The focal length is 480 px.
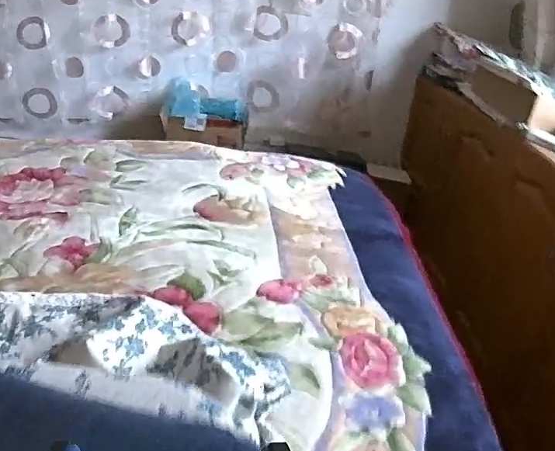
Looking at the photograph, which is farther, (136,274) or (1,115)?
(1,115)

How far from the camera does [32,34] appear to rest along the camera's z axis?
1.664 m

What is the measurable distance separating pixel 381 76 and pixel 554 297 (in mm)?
1220

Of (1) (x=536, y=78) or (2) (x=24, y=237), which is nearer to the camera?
(2) (x=24, y=237)

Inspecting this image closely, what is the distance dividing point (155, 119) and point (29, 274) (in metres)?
1.327

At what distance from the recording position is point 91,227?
0.882m

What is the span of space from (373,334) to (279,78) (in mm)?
1444

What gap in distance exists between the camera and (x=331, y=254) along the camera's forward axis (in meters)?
0.939

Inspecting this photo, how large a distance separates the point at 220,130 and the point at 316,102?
1.638ft

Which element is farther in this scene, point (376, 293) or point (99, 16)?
point (99, 16)

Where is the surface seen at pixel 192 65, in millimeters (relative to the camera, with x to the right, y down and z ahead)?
(-315, -664, 1877)

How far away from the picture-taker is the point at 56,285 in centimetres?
71.1

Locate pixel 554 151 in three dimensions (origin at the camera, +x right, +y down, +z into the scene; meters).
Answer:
(0.872, -0.275, 1.315)

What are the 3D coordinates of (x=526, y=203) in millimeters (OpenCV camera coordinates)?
(751, -103, 1309)

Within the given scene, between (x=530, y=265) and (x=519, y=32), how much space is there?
3.453 ft

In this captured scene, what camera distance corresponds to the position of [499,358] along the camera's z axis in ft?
4.322

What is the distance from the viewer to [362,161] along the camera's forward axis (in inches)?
81.52

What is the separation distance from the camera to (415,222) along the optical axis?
1.955m

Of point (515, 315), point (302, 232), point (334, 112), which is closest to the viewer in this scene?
point (302, 232)

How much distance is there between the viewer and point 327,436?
0.538 m

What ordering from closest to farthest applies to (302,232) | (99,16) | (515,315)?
(302,232)
(515,315)
(99,16)

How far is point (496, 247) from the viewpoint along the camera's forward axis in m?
1.427

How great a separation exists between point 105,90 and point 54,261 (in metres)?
1.283
